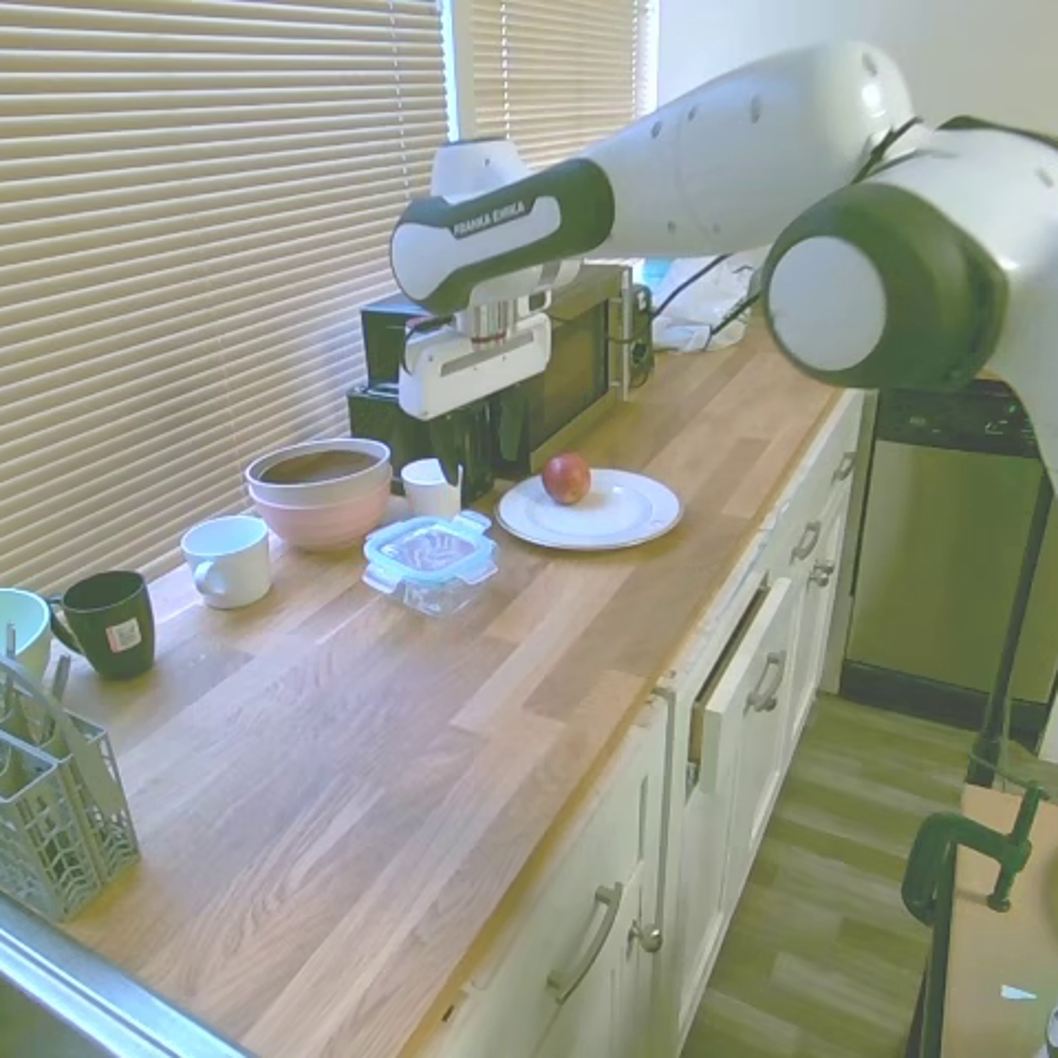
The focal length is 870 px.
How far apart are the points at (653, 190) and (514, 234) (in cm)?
11.1
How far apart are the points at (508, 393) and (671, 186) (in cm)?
42.8
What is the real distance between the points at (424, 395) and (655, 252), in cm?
31.7
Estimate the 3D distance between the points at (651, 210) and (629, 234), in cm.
2.2
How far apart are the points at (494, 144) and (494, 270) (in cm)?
18.8
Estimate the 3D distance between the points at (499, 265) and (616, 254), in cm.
9.3
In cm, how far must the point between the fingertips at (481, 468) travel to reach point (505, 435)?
4.8
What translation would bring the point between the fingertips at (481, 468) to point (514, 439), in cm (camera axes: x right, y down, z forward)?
3.8, -3.3, 0.6
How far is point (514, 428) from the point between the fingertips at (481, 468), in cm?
5.8
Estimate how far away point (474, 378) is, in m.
0.899
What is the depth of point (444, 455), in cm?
93.8
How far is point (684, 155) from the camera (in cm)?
53.9
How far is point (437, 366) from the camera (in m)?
0.856
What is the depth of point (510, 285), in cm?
73.9
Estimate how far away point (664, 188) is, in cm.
55.6
